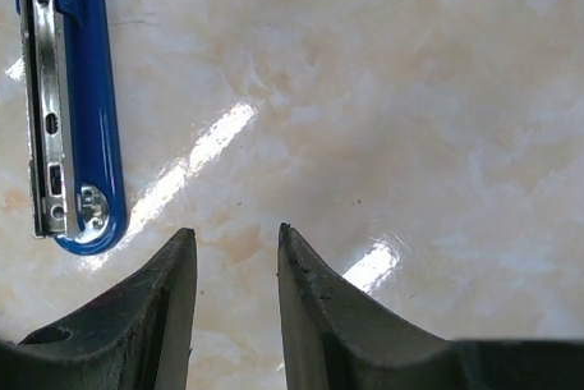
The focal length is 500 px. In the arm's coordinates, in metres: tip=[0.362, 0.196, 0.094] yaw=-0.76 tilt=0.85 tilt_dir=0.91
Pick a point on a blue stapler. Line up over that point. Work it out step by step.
Blue stapler: pixel (76, 165)
Where the gripper would land: (259, 210)
Gap right in the picture ~ -0.078 m
Gap up in the picture ~ 0.021 m
Picture right, in the arm's axes = (cos(yaw), sin(yaw)) = (cos(-0.76), sin(-0.76)) = (0.725, -0.689)
Picture up, in the arm's axes = (-sin(yaw), cos(yaw)) = (0.689, 0.725)
Move = gap right * picture right + gap up * picture up = -0.078 * (0.725, -0.689) + 0.021 * (0.689, 0.725) = (-0.042, 0.069) m
Goal = tip + move = (0.362, 0.196) + (-0.042, 0.069) = (0.320, 0.265) m
Distance to move = sqrt((-0.042)**2 + 0.069**2) = 0.081 m
Already lined up (within 0.02 m)? 0.081 >= 0.02, so no
